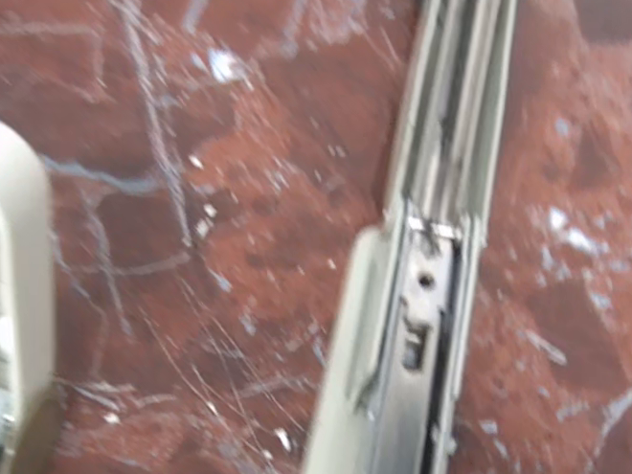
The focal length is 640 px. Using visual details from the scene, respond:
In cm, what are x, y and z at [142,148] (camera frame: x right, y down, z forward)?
(-5.2, -2.3, 19.4)

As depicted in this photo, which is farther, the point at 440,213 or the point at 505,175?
the point at 505,175

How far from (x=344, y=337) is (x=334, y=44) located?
0.094 metres

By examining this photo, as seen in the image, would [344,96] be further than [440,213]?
Yes

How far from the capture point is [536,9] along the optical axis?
0.780 ft

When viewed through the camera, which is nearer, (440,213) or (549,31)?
(440,213)

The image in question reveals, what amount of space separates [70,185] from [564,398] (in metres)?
0.148

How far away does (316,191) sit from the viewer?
7.69 inches

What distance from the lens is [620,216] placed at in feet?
0.675

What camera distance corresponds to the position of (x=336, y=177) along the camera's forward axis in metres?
0.198

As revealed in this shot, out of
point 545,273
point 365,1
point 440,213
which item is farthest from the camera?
point 365,1

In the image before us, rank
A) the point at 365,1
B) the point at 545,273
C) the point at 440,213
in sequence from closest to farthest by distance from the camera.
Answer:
the point at 440,213 → the point at 545,273 → the point at 365,1

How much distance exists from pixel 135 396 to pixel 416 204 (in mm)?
84

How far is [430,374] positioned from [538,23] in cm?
13.7

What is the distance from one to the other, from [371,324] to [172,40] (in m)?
0.113

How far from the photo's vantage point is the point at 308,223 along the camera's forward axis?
0.190 meters

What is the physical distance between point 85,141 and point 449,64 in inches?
4.08

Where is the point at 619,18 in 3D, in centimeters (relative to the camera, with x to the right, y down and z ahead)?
(9.7, -6.4, 24.0)

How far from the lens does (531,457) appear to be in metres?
0.169

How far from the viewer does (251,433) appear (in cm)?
16.0

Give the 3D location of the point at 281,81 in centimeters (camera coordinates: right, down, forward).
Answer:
(-1.2, -4.3, 21.1)

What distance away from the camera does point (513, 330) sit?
18.4cm

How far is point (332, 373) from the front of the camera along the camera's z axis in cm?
16.5
